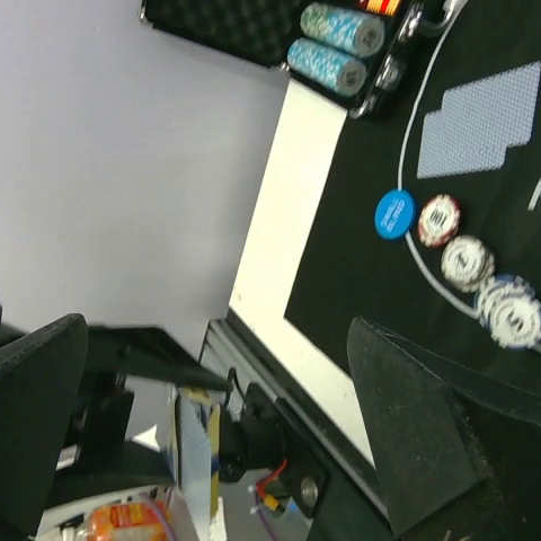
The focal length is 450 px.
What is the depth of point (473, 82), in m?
0.391
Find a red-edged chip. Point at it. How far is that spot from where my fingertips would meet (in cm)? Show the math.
Where the fingertips would meet: pixel (217, 325), depth ≈ 14.9 cm
Red-edged chip: pixel (440, 216), depth ≈ 39.8 cm
Ahead = object depth − fingertip depth = 39.8 − 14.9 = 24.9 cm
Right of the fingertips ≈ 19.5 cm
Down from the fingertips ≈ -6.6 cm
Distance = √(ahead² + right² + down²) = √(24.9² + 19.5² + (-6.6)²) = 32.3 cm
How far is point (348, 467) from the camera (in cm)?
48.3
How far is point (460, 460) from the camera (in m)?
0.080
